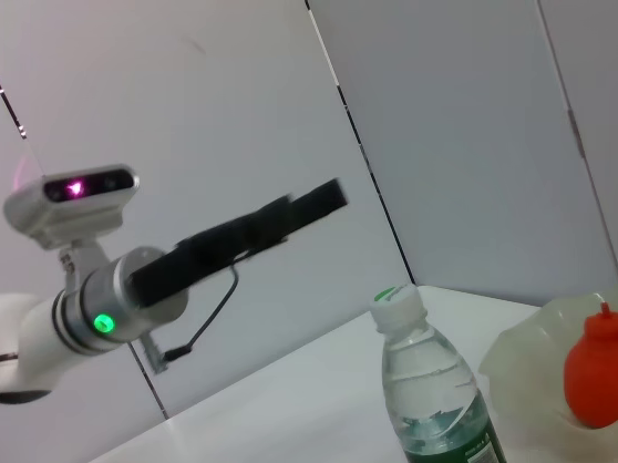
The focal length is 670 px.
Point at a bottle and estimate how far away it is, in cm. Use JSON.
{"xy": [440, 418], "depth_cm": 40.2}
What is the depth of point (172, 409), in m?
0.91
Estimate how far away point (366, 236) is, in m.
0.99
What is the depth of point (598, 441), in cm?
44.4
